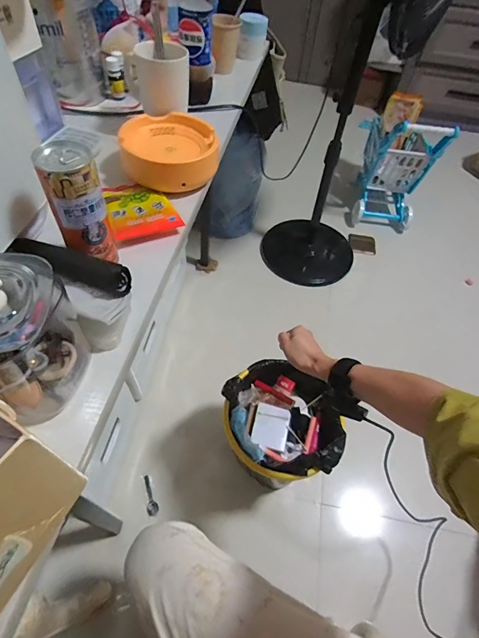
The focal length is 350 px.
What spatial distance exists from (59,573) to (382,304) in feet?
4.677

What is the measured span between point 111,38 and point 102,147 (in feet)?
0.859

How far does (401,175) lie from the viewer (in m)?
1.421

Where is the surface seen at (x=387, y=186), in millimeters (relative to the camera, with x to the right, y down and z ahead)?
(629, -562, 1497)

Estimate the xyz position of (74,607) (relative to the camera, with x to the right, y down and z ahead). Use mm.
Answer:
(-325, 569, 695)

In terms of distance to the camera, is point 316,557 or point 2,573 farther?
point 316,557

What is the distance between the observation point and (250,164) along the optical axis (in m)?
1.261

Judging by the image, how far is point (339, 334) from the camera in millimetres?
1476

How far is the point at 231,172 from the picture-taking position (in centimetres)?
124.8

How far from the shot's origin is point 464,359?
1434 millimetres

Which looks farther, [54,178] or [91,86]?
[91,86]

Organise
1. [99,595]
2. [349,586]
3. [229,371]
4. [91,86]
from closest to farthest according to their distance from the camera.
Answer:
[91,86] → [99,595] → [349,586] → [229,371]

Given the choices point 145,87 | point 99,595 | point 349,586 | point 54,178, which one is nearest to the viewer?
point 54,178

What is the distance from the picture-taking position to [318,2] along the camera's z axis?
6.125 ft

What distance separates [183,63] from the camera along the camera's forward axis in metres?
0.515

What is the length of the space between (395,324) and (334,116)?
2.889ft

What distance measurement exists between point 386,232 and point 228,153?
789mm

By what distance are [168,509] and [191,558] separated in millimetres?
457

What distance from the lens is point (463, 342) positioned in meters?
1.407

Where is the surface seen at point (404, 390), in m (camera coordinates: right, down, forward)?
(0.209, 0.090, 0.446)

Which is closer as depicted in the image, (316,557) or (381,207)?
(316,557)

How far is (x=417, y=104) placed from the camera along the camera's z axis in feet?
4.486

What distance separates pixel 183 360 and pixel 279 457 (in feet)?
1.643
